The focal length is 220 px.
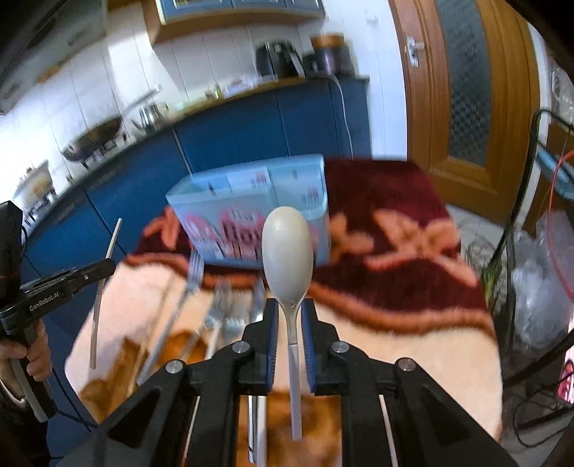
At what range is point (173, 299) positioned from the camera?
0.857 ft

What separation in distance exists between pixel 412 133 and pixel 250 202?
1.314 m

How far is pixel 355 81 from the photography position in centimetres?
103.1

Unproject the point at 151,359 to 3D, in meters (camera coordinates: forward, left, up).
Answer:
(0.198, 0.159, -0.130)

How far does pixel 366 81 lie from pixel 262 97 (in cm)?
84.9

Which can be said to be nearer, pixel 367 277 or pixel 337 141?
pixel 367 277

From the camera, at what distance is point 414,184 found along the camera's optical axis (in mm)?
339

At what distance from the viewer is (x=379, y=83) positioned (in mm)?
1036

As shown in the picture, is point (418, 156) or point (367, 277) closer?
point (367, 277)

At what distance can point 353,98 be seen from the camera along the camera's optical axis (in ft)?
3.567

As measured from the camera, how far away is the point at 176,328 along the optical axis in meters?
0.226

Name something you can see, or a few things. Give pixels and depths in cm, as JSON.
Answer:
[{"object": "fuzzy blanket", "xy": [395, 230], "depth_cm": 26.9}, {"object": "pale spoon", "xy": [287, 248], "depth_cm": 12.4}]

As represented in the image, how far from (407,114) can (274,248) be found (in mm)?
1395

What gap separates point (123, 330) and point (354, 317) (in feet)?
1.005

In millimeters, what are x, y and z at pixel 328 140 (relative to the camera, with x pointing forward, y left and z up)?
(1121, -230, 612)

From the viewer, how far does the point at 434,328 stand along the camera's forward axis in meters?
0.163

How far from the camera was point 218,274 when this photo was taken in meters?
0.278

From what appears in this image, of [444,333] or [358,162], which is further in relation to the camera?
[358,162]
